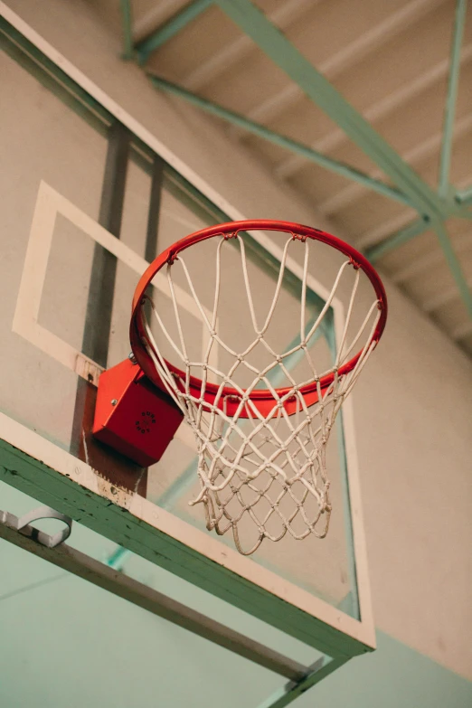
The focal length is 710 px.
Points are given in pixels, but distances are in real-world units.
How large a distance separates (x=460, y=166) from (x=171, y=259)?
10.8 feet

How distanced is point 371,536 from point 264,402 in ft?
6.24

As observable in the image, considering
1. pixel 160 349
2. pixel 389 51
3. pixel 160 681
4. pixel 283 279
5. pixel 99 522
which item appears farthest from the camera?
pixel 389 51

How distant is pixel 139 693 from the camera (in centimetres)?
326

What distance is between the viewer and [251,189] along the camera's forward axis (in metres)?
4.41

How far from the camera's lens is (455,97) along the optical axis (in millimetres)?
3967

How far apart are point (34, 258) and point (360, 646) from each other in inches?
58.0

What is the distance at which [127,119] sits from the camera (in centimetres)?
270

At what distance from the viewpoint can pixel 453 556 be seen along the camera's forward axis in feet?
13.9

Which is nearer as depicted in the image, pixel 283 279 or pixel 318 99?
pixel 283 279

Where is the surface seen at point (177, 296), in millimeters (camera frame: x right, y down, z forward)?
(-195, -193, 2385)

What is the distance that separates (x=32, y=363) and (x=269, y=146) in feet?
11.0

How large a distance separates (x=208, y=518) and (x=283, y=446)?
25cm

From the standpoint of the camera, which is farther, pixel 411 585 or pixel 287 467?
pixel 411 585

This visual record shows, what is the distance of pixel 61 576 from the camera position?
3.49m

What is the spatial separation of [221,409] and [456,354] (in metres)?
4.06

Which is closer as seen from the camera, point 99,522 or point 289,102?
point 99,522

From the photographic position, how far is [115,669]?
330 centimetres

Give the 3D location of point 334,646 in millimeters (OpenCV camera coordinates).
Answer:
(290, 862, 2109)

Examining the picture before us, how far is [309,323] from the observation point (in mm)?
2686

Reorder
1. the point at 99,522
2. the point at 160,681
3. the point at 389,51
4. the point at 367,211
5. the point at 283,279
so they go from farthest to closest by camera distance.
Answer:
the point at 367,211
the point at 389,51
the point at 160,681
the point at 283,279
the point at 99,522

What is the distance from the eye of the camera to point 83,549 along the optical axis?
336cm

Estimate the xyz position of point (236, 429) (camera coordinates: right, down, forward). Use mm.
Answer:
(1, 187, 1781)
